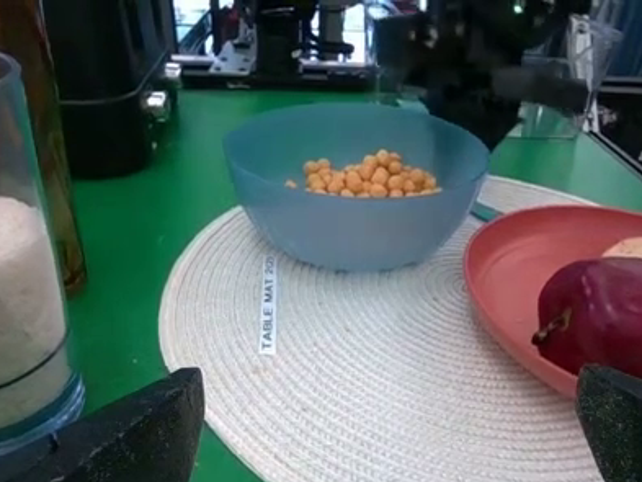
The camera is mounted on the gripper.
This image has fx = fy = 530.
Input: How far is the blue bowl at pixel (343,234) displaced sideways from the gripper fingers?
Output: Left by 1.1 cm.
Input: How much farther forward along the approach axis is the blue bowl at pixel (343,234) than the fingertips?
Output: About 20.1 cm.
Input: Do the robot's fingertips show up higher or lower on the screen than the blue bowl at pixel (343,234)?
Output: Lower.
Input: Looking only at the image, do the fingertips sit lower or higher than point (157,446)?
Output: Higher.
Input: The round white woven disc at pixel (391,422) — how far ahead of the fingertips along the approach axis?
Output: About 11.8 cm.
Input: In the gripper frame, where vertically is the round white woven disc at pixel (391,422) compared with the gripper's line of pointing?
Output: Down by 8.4 cm.
